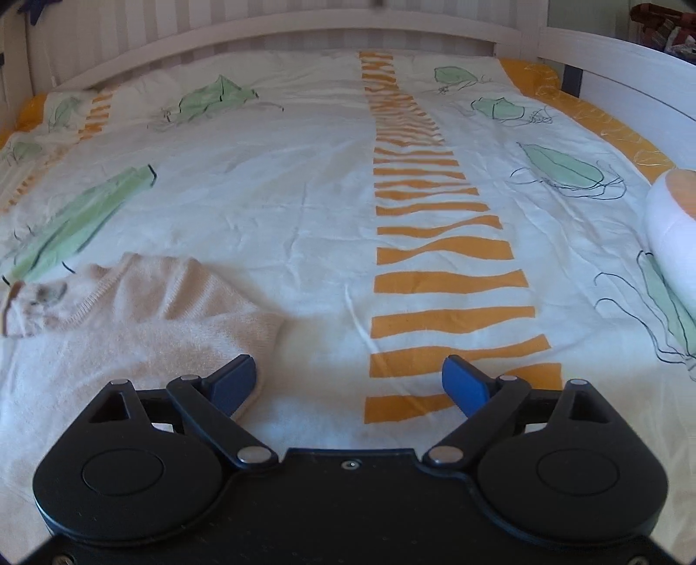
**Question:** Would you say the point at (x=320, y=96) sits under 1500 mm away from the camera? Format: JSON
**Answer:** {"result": true}

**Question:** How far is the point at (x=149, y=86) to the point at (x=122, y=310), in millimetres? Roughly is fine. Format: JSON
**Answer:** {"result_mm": 901}

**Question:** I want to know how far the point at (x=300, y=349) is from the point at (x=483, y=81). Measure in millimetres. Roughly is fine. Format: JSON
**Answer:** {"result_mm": 869}

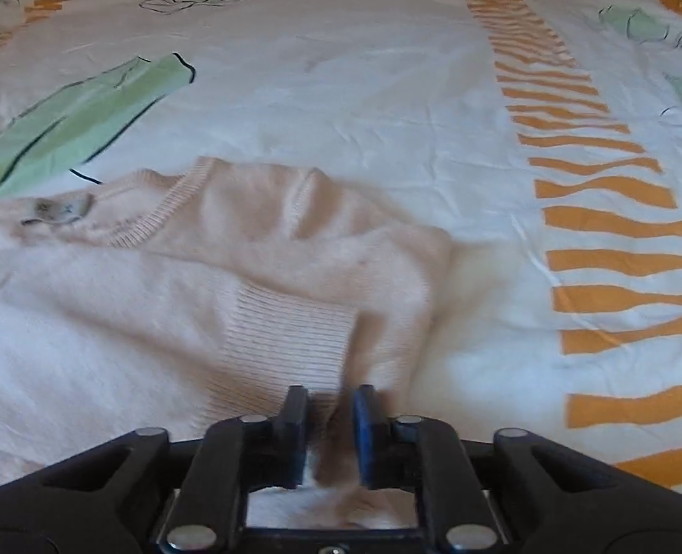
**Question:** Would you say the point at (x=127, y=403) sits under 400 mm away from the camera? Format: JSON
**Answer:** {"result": true}

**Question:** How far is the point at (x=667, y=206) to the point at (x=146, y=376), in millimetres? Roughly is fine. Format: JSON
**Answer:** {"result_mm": 293}

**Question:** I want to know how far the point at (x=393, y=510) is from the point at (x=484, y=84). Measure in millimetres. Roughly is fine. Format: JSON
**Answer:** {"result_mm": 351}

